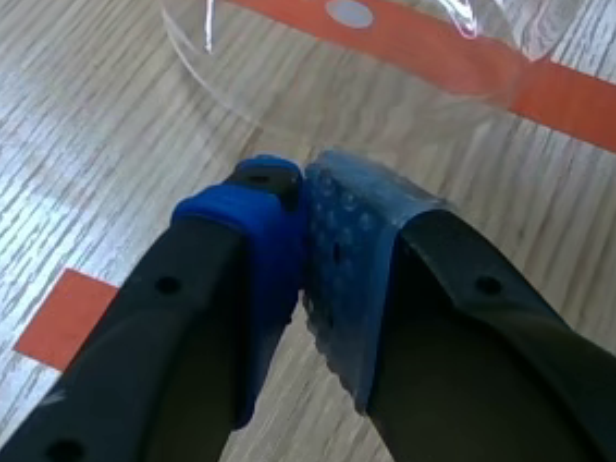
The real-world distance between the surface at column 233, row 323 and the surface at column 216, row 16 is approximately 11.2 cm.
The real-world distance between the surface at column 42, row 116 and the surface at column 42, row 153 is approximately 1.1 cm.
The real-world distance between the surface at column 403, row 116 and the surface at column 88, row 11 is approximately 8.3 cm.
